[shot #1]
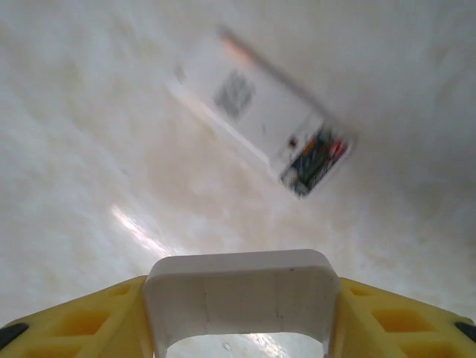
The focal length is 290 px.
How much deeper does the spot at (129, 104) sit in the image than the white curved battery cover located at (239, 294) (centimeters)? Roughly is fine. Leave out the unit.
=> 14
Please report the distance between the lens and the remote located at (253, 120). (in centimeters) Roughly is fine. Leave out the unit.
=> 19
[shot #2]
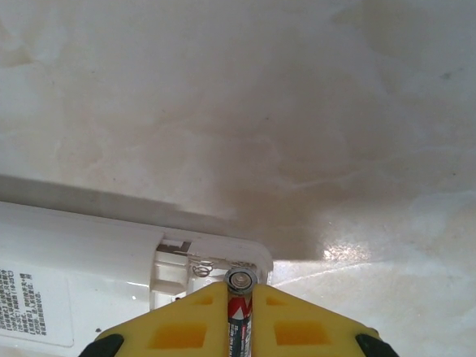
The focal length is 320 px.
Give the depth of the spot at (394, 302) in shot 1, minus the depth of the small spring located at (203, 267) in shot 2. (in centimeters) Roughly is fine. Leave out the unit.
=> -2
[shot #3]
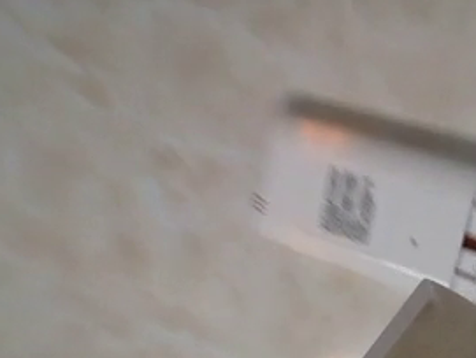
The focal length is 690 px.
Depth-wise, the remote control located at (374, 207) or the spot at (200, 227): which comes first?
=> remote control located at (374, 207)
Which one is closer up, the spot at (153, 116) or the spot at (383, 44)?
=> spot at (383, 44)
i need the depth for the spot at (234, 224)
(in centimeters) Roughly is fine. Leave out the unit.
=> 33
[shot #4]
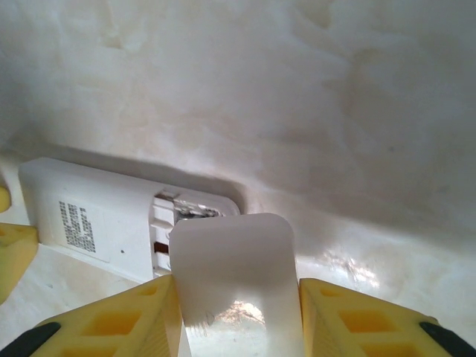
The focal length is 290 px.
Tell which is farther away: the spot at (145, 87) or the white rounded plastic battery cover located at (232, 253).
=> spot at (145, 87)
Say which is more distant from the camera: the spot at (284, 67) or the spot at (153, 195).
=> spot at (153, 195)
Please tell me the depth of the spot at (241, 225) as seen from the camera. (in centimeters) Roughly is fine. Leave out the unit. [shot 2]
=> 10
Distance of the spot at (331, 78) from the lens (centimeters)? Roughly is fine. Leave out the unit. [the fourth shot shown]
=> 10
